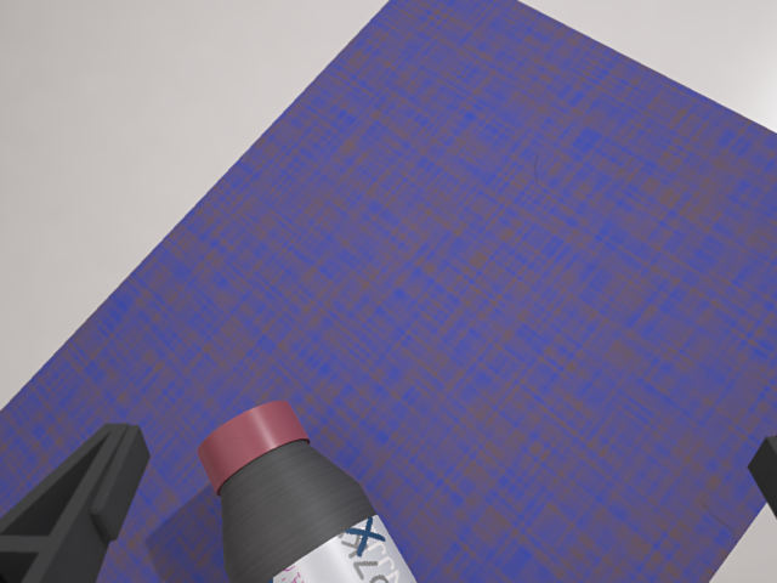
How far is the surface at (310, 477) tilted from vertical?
39 degrees
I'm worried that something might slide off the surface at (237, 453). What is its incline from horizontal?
0 degrees
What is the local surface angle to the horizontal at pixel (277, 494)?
27 degrees
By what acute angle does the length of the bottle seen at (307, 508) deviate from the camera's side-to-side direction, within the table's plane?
57 degrees
